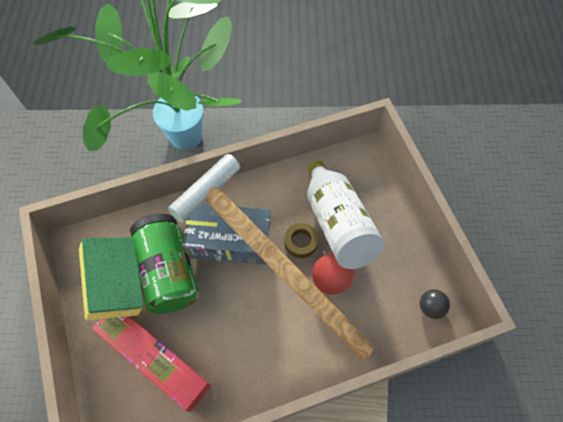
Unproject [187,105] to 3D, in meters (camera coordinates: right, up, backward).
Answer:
(-0.132, 0.149, -0.698)

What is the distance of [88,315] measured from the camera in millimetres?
642

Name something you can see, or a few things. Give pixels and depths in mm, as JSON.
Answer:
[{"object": "ball", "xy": [435, 303], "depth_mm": 699}, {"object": "bottle", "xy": [343, 218], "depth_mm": 686}]

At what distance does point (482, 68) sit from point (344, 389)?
158.8 centimetres

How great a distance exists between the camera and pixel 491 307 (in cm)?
67.5

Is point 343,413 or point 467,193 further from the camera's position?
point 467,193

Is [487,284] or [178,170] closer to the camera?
[487,284]

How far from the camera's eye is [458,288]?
2.463ft

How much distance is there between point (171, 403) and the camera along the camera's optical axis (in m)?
0.684

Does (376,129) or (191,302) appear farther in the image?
(376,129)

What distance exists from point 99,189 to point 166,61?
22.2cm

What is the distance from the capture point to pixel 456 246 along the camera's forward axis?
0.720 meters

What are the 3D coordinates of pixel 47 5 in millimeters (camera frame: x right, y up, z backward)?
(-946, 829, -2000)

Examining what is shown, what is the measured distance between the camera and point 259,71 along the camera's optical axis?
184.7 centimetres

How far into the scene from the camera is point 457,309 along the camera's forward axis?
0.737 m

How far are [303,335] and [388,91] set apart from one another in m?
1.293

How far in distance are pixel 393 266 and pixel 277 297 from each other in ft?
0.610

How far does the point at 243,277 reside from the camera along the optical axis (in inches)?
29.96
